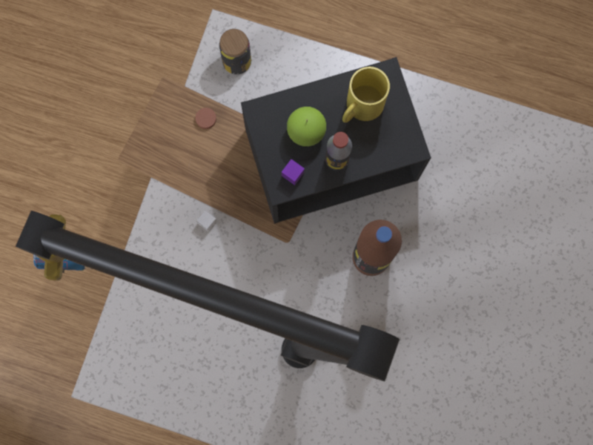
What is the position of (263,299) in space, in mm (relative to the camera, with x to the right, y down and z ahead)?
(-53, 123, 1514)

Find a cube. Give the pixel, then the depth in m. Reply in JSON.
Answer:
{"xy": [206, 220], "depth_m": 2.157}

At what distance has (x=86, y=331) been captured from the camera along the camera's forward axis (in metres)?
2.959

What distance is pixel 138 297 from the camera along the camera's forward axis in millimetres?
2156

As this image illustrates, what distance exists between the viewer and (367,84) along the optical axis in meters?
2.021

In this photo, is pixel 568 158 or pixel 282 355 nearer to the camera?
pixel 282 355

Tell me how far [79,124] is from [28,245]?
150.8 cm

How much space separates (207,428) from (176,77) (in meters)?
1.392

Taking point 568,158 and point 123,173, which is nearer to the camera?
point 568,158

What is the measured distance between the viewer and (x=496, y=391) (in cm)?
212.1

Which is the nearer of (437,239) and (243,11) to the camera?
(437,239)

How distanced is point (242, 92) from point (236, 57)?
0.394ft

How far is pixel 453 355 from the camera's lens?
7.006ft

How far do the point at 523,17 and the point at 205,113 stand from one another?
1419 millimetres

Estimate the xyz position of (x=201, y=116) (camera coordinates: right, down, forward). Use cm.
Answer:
(-22.4, -24.8, 222.0)

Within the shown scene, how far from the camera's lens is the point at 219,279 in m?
2.165

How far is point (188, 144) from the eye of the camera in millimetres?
2222

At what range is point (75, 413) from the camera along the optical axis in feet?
9.555
